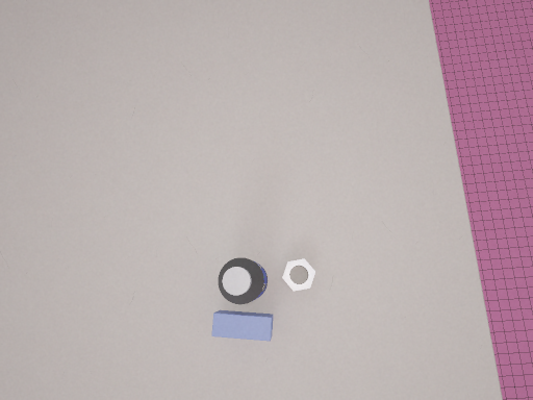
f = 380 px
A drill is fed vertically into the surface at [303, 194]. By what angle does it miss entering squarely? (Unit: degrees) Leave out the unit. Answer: 0
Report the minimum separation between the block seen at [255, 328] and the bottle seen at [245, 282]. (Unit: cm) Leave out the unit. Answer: 1.5
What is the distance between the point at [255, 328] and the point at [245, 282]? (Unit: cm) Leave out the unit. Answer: 9.1
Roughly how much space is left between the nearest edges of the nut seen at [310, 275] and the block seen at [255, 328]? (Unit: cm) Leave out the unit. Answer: 4.1
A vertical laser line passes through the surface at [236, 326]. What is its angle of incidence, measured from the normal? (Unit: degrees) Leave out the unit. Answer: 0
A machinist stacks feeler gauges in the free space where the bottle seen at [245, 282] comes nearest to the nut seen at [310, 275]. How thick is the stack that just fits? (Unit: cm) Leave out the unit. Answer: 2.0
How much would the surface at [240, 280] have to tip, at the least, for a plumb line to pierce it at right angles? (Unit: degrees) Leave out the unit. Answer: 0
